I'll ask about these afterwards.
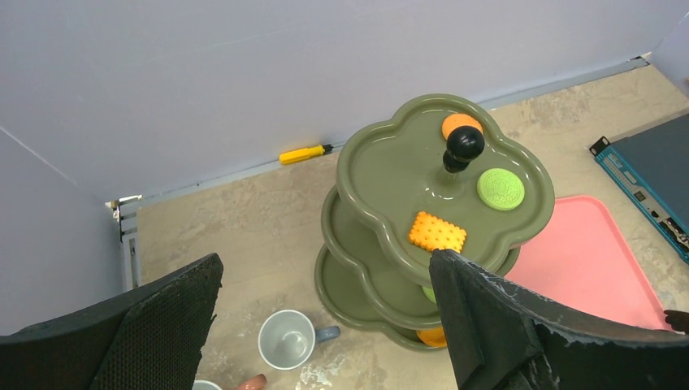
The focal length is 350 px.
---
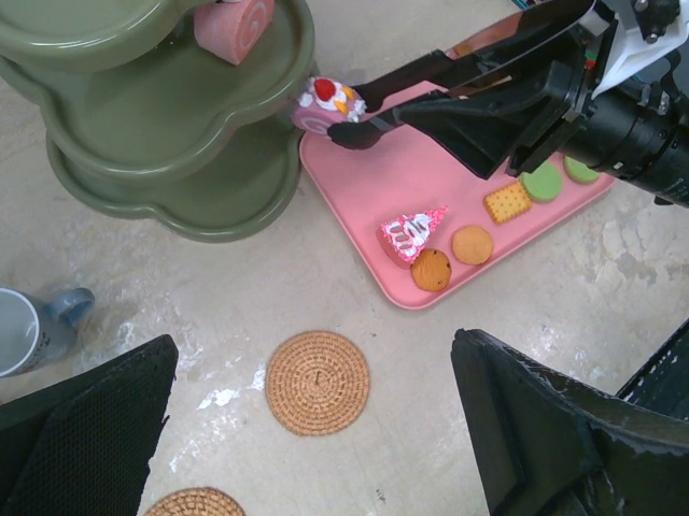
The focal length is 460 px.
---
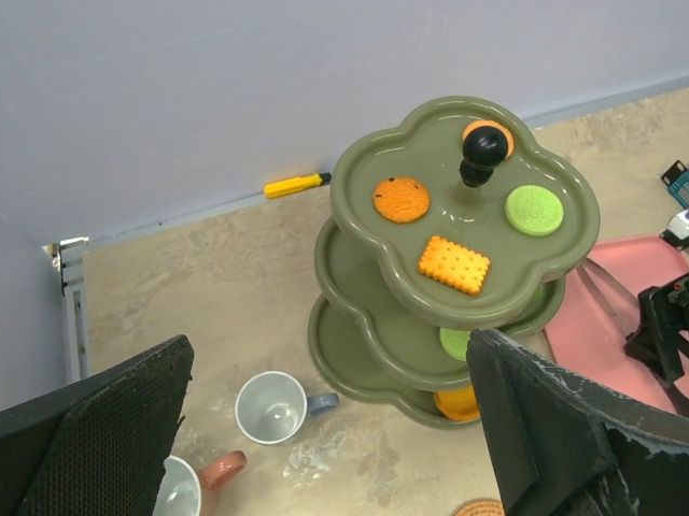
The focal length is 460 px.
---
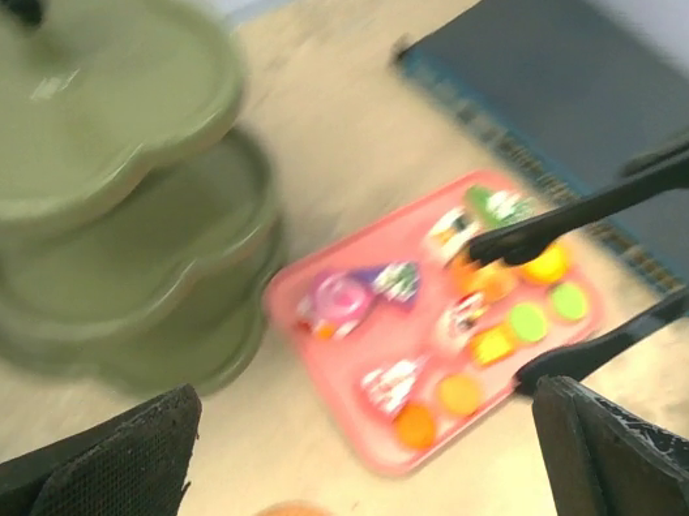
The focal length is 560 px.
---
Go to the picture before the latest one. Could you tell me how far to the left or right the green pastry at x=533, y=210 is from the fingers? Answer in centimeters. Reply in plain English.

That's 14.0 centimetres to the right.

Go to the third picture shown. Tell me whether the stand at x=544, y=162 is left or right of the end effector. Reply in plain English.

Right, that's it.

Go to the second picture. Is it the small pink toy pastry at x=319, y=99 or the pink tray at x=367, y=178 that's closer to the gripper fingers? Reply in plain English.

The nearer one: the small pink toy pastry.

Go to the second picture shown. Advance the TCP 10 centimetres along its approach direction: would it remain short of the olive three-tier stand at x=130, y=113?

yes

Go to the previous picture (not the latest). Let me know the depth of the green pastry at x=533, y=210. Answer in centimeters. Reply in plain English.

I'd say 35.4 centimetres.

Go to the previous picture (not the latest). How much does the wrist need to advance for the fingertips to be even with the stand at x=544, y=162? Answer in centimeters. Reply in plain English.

Close to 23.1 centimetres.

